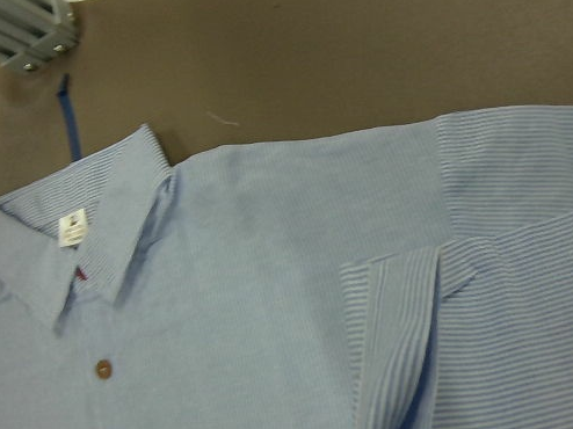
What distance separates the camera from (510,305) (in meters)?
0.259

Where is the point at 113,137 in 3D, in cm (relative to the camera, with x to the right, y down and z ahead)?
(-12.7, -5.7, 40.2)

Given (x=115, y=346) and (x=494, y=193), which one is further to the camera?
(x=115, y=346)

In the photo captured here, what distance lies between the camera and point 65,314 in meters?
0.393

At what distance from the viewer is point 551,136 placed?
27.0cm

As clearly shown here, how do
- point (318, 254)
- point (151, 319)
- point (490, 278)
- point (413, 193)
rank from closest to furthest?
1. point (490, 278)
2. point (413, 193)
3. point (318, 254)
4. point (151, 319)

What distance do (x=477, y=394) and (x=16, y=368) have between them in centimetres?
33.5

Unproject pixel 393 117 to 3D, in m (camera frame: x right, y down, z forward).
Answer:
(0.062, -0.056, 0.308)

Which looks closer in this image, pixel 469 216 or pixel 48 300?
pixel 469 216

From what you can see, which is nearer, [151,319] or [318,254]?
[318,254]

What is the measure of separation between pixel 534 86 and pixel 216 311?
0.225m

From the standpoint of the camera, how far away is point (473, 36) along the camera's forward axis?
0.966ft

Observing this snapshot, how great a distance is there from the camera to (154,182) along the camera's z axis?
0.359 metres

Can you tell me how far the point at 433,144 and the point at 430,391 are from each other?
152 mm

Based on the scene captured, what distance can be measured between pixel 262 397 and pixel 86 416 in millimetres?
137

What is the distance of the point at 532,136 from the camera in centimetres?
27.4

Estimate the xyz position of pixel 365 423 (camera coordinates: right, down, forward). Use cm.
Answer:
(2.6, 6.8, 17.4)

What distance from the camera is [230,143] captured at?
1.170 feet

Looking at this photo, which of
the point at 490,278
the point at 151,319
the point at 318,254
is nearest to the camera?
the point at 490,278

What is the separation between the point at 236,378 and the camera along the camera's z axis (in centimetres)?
32.5

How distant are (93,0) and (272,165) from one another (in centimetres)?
21.1

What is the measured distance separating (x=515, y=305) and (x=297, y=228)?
0.422 feet

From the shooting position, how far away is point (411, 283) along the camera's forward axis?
0.204 meters
